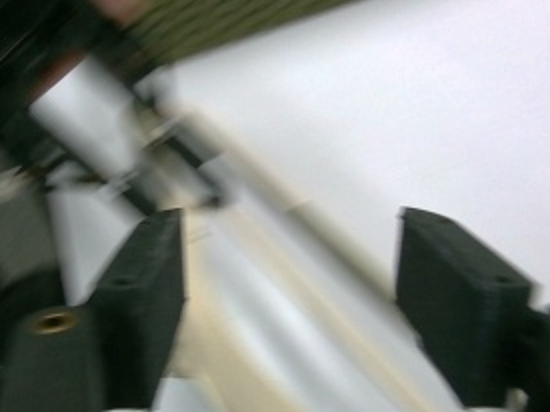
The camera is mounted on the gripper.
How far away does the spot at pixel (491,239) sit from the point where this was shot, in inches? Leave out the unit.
8.6
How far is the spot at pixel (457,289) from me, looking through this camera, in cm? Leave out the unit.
7.8
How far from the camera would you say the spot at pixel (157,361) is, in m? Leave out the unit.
0.077
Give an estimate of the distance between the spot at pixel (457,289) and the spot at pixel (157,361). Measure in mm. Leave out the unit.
55
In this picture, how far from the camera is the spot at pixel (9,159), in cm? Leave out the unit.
16.1
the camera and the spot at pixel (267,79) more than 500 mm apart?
no
